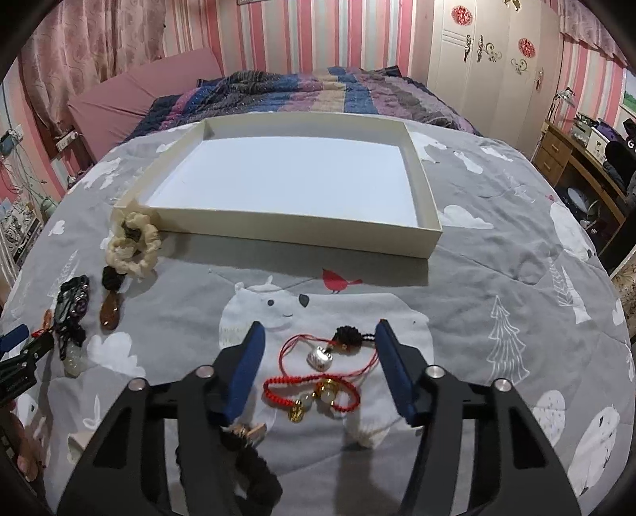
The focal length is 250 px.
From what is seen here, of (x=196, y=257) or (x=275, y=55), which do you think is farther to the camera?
(x=275, y=55)

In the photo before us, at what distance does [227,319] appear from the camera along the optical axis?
0.162 m

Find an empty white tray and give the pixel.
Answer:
(429,222)

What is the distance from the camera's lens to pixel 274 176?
268mm

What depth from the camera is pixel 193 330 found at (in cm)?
15.5

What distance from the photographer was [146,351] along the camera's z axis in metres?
0.141

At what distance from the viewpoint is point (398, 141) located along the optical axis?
317 mm

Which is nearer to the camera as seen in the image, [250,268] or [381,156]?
[250,268]

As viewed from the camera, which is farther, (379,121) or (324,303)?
(379,121)

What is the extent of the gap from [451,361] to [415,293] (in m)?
0.059

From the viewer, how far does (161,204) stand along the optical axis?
246mm

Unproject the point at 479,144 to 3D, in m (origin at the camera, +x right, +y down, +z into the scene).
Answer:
(0.311, -0.225, 0.356)

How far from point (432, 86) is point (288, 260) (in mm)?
2404

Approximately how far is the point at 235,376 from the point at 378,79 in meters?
2.309

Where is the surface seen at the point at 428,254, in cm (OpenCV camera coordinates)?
(9.1, -0.6, 18.9)

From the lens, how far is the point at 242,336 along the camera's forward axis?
0.506ft

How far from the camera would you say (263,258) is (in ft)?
0.639

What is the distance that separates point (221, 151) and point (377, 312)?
1.017 feet

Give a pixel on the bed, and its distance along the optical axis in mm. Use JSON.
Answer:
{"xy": [497, 278], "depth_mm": 180}
